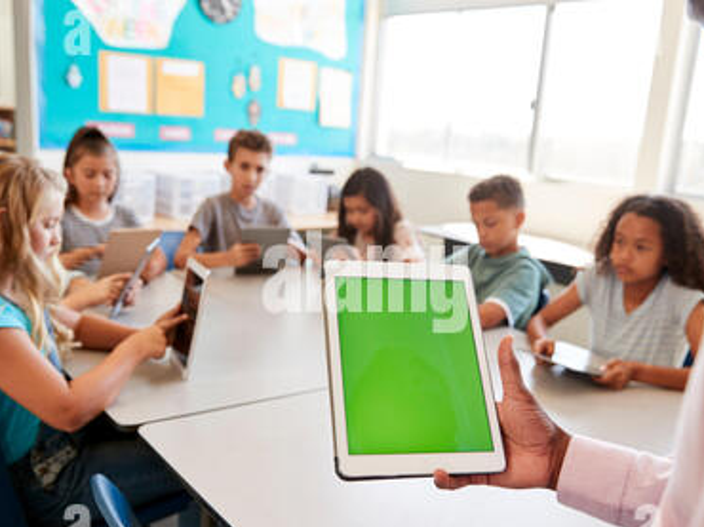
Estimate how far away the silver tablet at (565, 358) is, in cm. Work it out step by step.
Opposite edges: (534, 353), (599, 375)
Physical size ≈ 19.6 cm
Size in pixels = √((599 − 534)² + (375 − 353)²) = 69 px
Focal length ≈ 650 px
Depth = focal length × physical size ÷ size in pixels = 650 × 19.6 ÷ 69 = 184.6 cm
